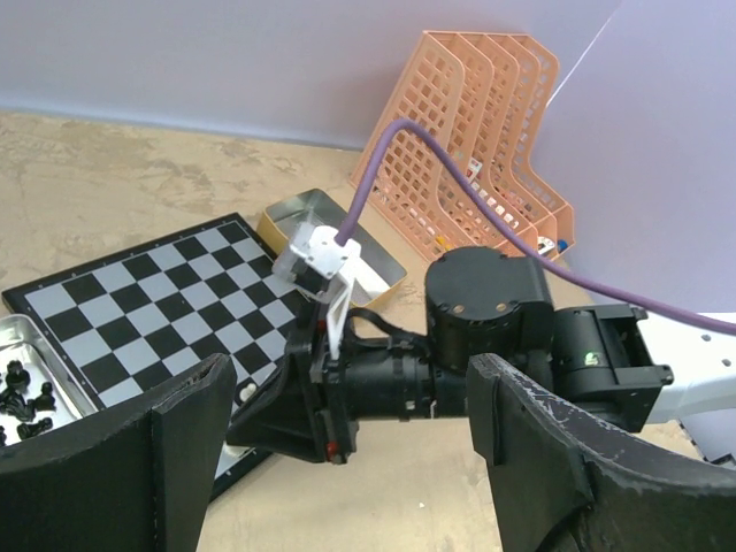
Q1. How far back from the lens is the surface at (194, 390) in centimeters?
A1. 11.4 cm.

Q2. Work out how far the surface at (487, 360) is from the camera's viewpoint. (in centimeters)
A2. 14.3 cm.

Q3. please estimate depth for the surface at (189, 376)
(in centimeters)
A3. 11.9 cm.

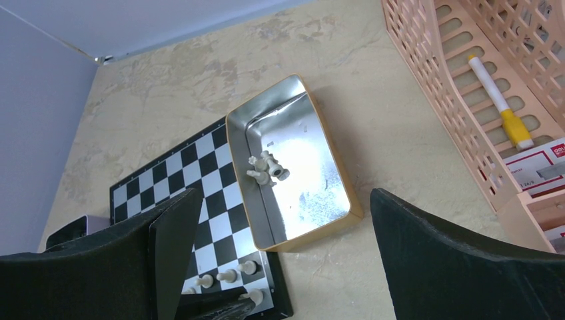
Q4. How far back from the lens is the surface at (75, 228) in centimeters?
A4. 49.1 cm.

Q5. Work out how far the surface at (67, 254) is from the camera's viewpoint. (in centimeters)
A5. 6.5 cm.

Q6. please estimate depth for the surface at (303, 227)
(in centimeters)
A6. 34.1 cm.

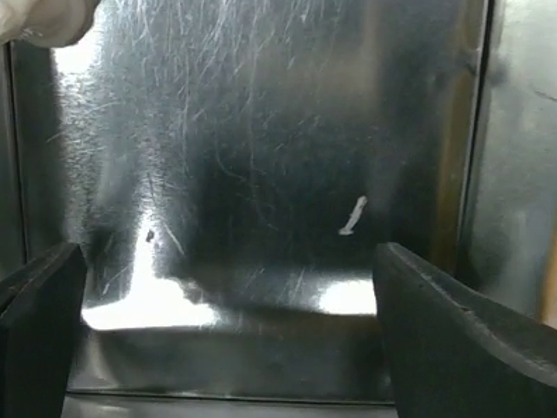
Q7. How far back from the lens is the surface at (182, 165) in centimeters?
A7. 15.3 cm.

Q8. Work out how far the surface at (244, 414) is from the camera's viewpoint. (in centimeters)
A8. 16.6 cm.

Q9. please estimate depth for the surface at (144, 189)
(in centimeters)
A9. 15.4 cm.

